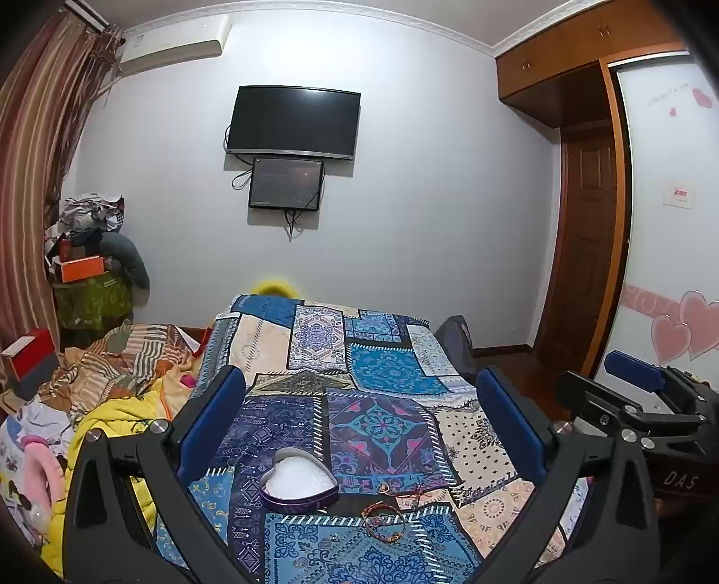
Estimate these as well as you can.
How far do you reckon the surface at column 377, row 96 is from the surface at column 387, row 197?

About 2.2 ft

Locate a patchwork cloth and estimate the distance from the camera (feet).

column 387, row 373, 2.5 ft

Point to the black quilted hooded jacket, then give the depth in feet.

No black quilted hooded jacket visible

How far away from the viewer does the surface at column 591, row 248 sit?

About 4.8 ft

